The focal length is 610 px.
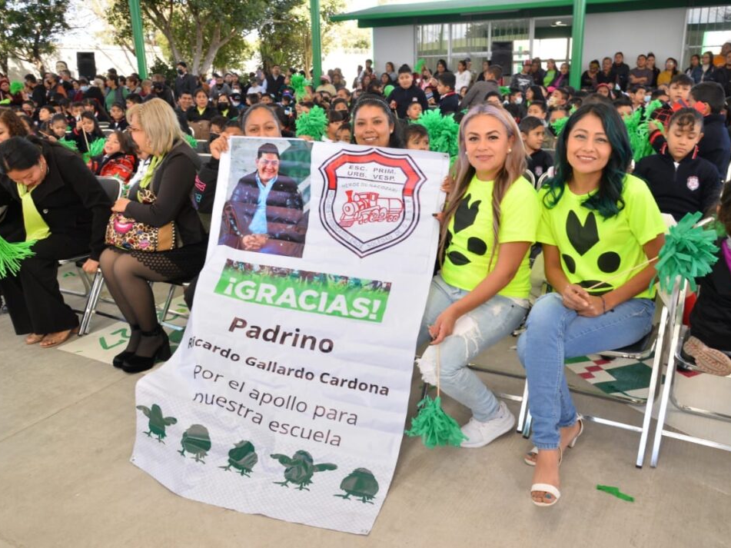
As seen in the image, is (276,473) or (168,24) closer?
(276,473)

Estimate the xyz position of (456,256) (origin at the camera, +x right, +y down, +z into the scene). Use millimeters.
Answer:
(397, -77, 2624)

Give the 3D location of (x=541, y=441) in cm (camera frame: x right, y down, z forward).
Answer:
(68, 64, 233)

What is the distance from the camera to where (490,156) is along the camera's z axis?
2.50m

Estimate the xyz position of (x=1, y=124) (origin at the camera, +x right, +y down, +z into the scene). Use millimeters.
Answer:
(-2463, -1016, 4163)

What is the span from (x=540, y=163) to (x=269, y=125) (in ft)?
7.37

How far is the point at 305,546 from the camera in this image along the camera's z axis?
211 centimetres

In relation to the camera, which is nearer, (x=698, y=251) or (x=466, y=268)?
(x=698, y=251)

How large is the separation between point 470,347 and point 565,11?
16.4 metres

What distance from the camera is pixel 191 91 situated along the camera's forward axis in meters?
14.3

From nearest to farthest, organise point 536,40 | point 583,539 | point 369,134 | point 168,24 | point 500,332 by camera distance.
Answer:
point 583,539 < point 500,332 < point 369,134 < point 536,40 < point 168,24

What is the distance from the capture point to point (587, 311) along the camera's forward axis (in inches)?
93.7

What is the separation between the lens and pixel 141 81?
14955 mm

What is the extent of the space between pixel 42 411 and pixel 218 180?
1.47m

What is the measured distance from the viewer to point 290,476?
2355mm

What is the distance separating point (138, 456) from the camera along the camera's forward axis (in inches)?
103

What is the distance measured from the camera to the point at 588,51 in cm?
1645

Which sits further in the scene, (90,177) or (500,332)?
(90,177)

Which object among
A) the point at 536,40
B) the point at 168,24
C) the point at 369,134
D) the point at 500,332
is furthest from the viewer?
the point at 168,24

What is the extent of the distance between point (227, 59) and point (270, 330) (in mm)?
33559

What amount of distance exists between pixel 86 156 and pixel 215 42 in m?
23.4

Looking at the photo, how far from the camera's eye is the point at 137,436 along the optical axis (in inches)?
106

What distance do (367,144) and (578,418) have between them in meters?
1.89
